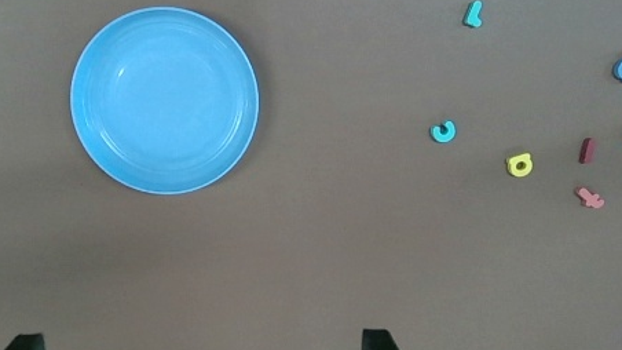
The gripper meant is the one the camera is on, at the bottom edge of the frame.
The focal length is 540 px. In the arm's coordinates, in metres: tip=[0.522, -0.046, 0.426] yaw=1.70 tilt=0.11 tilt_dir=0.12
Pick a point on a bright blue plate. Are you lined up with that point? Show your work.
Bright blue plate: at (164, 87)
Spot straight below the gripper: (231, 124)
Gap right in the image ≈ -0.071 m
Gap up in the image ≈ 0.042 m
Image right, in the arm's axes = (cos(yaw), sin(yaw)) = (cos(1.70), sin(1.70)) = (-0.129, 0.992)
Image up, in the arm's axes = (-sin(yaw), cos(yaw)) = (-0.992, -0.129)
Move = gap right × image right + gap up × image up = -0.071 × (-0.129, 0.992) + 0.042 × (-0.992, -0.129) = (-0.033, -0.076) m
Goal = tip + move = (0.522, -0.046) + (-0.033, -0.076) = (0.489, -0.122) m
Length of the move = √((-0.033)² + (-0.076)²) = 0.083 m
Lined up (within 0.02 m)? 0.083 ≥ 0.02, so no
